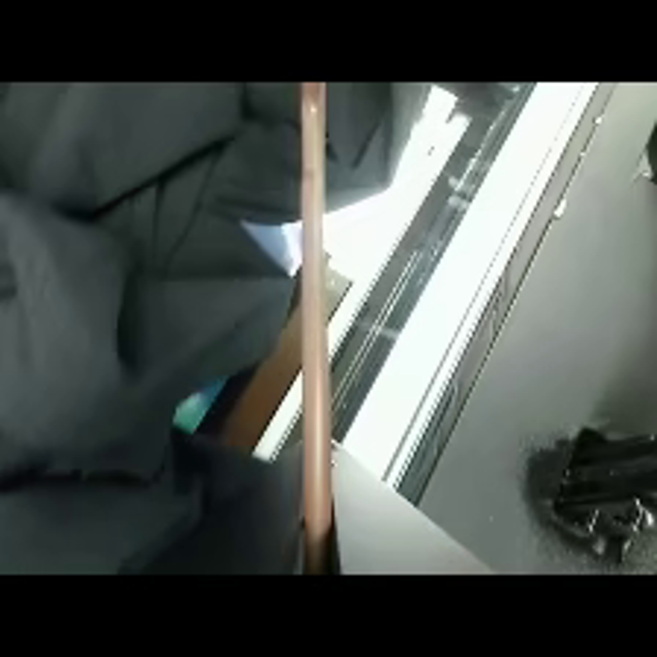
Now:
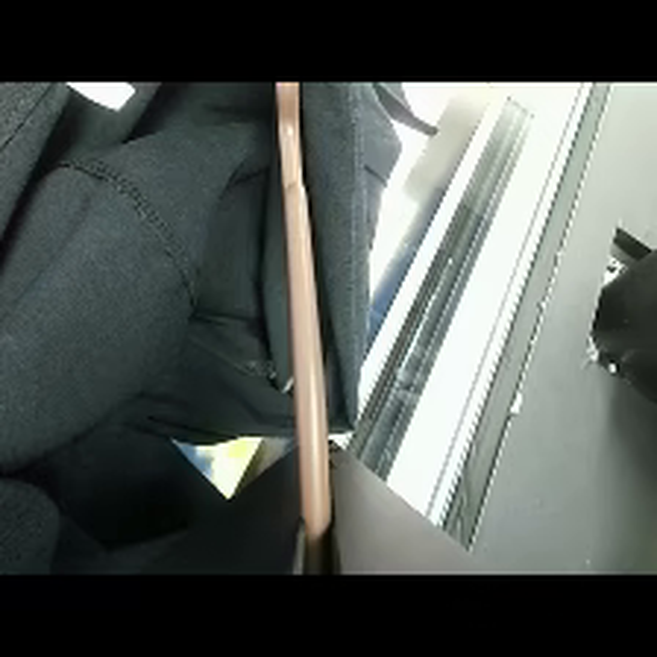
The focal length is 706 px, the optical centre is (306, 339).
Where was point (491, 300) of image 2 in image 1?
[542, 109]
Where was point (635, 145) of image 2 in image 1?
out of view
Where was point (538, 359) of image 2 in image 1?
[585, 167]
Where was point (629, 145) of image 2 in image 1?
out of view
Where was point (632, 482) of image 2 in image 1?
out of view
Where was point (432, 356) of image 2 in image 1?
[478, 158]
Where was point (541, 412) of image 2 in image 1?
[582, 216]
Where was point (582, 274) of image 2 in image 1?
[642, 87]
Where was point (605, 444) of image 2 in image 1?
[645, 250]
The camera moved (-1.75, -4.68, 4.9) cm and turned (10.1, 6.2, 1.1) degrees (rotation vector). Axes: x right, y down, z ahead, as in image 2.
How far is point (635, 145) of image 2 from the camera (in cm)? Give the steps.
Same point in image 1: out of view, so can't triangulate
Depth ≈ 63.4 cm
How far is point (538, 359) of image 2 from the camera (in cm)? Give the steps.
Same point in image 1: (585, 167)
Lens distortion: small
With the camera's turn undone = (585, 167) rotated by (-10.1, -6.2, -1.1) degrees = (492, 294)
Disparity in y = 294 - 359 = -65 px
Pixels from centre = 294 - 339 = -45 px
Depth = (focal length * move down - pixels from centre * move ahead) / disparity = (706 * (-4.68) - (-45) * 4.9) / (-65) = (-3304.08 - (-220.5)) / (-65) = -3083.58 / (-65) = 47.4 cm
